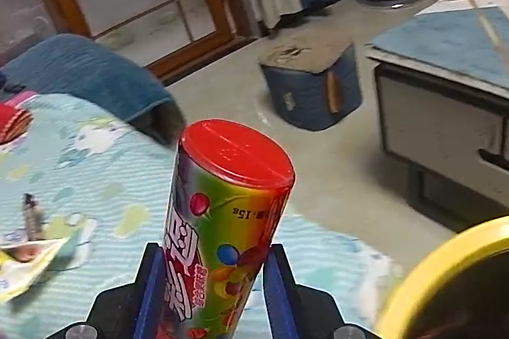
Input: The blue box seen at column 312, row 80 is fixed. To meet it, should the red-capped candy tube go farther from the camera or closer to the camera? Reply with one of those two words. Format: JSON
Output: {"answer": "farther"}
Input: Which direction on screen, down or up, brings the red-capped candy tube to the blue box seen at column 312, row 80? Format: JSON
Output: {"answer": "up"}
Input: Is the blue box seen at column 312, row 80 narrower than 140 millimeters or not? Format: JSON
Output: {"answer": false}
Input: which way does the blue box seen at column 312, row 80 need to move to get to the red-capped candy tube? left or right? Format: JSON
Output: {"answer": "left"}
